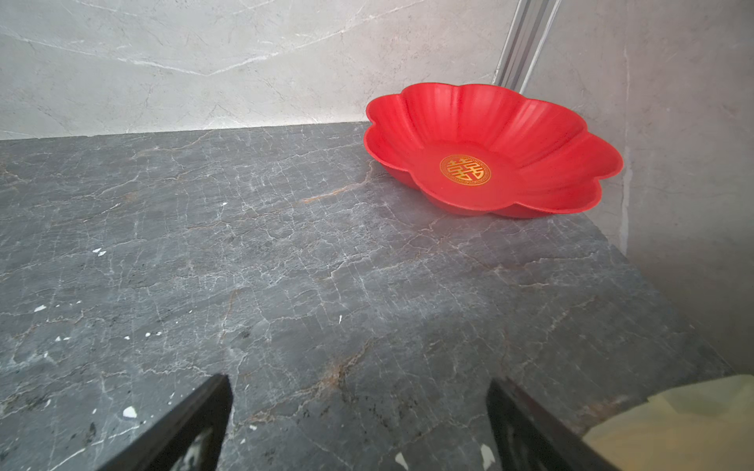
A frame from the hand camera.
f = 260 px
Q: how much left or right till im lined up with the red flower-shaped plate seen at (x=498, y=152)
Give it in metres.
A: Right 0.184 metres.
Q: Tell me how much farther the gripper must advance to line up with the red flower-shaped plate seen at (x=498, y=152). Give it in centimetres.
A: 29.0 centimetres.
